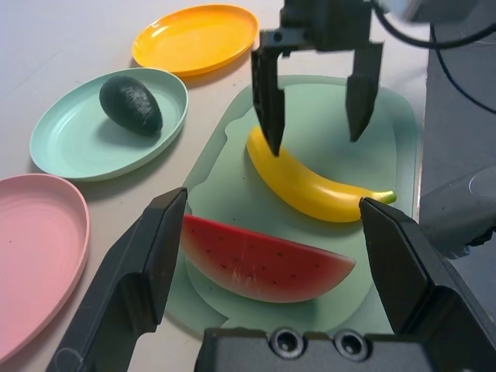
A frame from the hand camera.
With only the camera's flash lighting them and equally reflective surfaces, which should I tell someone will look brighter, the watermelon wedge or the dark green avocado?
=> the watermelon wedge
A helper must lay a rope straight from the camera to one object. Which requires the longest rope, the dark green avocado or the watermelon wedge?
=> the dark green avocado
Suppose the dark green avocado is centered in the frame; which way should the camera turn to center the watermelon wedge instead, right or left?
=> right
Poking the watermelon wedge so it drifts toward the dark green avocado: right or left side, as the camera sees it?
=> right
